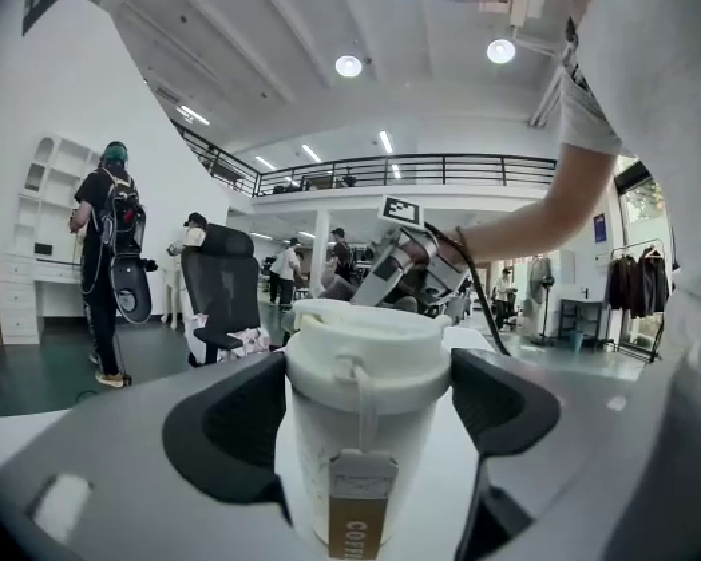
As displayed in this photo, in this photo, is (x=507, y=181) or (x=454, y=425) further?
(x=507, y=181)

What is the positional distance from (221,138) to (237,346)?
355.43 inches

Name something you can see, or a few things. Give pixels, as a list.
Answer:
- cup (364, 434)

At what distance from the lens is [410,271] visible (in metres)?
0.256

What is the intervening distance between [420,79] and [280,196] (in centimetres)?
485.8

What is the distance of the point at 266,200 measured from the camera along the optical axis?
500.7 cm

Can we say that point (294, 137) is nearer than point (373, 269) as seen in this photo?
No

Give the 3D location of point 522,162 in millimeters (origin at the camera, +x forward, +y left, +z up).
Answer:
(3000, -3693, 2489)

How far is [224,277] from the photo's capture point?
1.035 meters

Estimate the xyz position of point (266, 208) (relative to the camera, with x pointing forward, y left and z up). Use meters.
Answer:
(5.118, 2.303, 1.916)

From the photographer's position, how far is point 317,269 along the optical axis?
4.394m

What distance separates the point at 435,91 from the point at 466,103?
0.855m

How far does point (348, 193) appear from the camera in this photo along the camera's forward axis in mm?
4168

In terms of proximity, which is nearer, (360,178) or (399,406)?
(399,406)

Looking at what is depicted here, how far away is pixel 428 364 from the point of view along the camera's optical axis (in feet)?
0.233

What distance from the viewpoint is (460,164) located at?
137.17 inches

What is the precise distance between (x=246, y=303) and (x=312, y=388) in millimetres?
1233

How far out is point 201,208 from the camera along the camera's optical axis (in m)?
2.728
